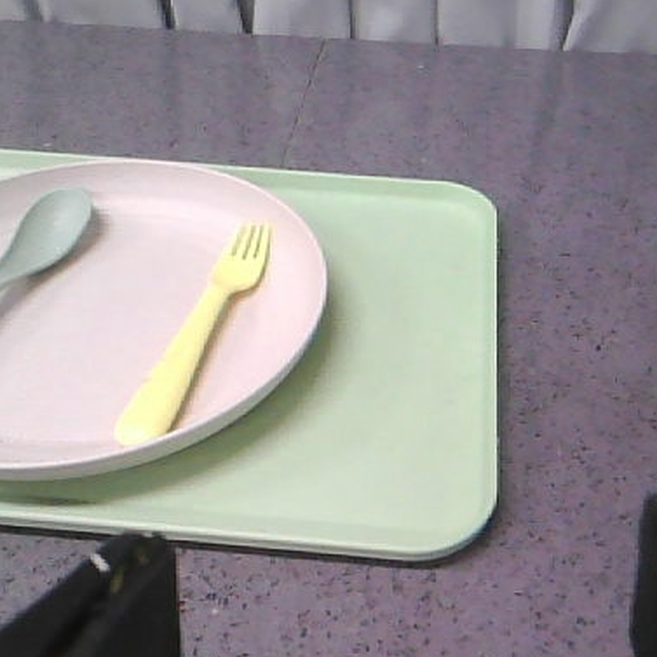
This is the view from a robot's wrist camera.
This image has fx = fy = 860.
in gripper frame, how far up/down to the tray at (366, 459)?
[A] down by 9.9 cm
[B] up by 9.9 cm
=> A
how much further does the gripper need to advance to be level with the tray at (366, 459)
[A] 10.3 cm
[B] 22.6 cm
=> B
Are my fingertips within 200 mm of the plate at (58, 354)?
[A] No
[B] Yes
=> A
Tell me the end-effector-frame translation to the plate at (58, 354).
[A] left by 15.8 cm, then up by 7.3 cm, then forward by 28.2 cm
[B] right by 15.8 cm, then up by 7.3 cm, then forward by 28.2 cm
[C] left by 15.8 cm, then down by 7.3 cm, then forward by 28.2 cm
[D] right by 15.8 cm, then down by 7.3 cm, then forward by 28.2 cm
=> C
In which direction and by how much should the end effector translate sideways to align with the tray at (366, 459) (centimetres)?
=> left by 1.2 cm
